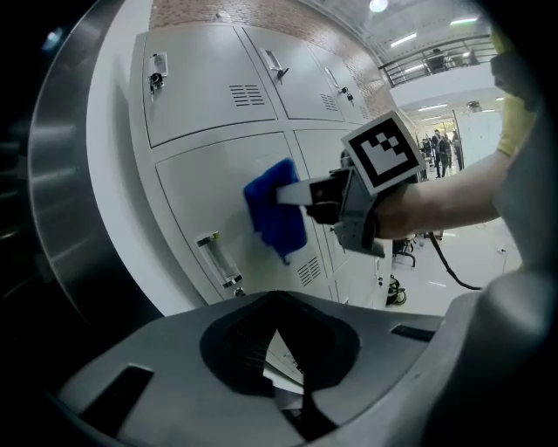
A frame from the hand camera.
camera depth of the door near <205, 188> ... 20.0 centimetres
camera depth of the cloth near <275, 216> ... 20.4 centimetres
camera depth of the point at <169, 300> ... 18.1 centimetres
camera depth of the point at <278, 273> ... 28.2 centimetres
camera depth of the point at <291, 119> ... 26.6 centimetres
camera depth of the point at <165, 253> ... 18.2 centimetres
